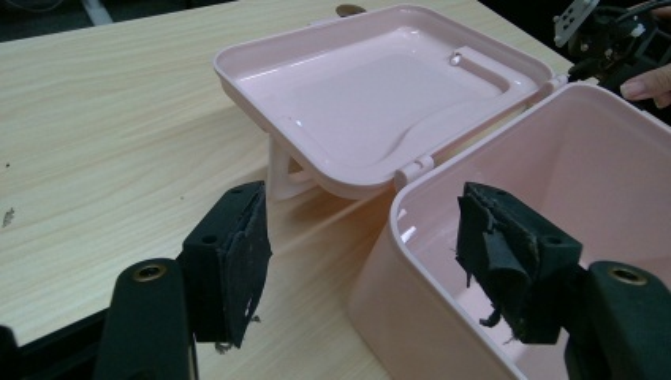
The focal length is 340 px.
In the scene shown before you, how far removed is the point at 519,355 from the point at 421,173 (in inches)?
6.89

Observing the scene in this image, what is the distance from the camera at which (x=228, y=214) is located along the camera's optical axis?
3.22 inches

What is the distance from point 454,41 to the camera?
308 mm

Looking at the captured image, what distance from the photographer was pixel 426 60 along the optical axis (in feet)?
0.99

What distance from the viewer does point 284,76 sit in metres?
0.26

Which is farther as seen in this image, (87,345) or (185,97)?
(185,97)

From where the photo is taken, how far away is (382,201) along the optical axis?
1.024ft

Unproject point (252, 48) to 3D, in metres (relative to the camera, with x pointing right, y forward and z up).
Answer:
(-0.061, 0.250, 0.104)

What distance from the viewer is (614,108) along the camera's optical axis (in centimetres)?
24.6

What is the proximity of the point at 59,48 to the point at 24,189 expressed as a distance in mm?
184

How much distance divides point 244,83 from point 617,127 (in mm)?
276

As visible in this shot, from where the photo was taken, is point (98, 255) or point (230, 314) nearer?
point (230, 314)

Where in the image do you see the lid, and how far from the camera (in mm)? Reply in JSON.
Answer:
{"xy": [380, 87], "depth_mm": 267}

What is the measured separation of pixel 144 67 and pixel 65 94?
3.04 inches

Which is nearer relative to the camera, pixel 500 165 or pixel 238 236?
pixel 238 236

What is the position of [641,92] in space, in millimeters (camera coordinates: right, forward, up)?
(262, 291, 83)

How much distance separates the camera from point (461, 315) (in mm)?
129

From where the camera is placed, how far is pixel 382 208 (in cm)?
30.8
